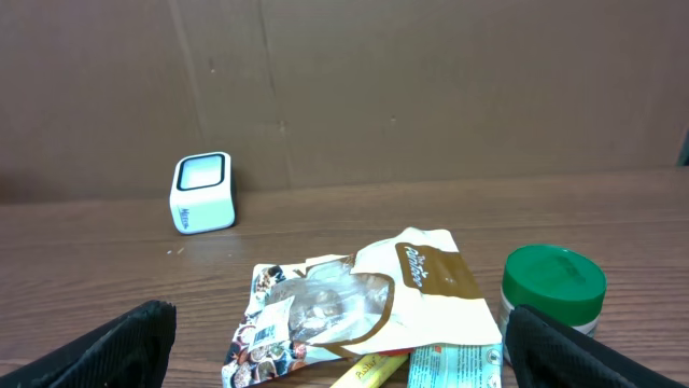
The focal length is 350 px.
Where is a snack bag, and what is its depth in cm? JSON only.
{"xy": [389, 298], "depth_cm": 27.4}
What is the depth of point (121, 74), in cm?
60.1
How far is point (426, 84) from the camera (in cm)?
55.3
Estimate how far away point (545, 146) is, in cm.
57.4
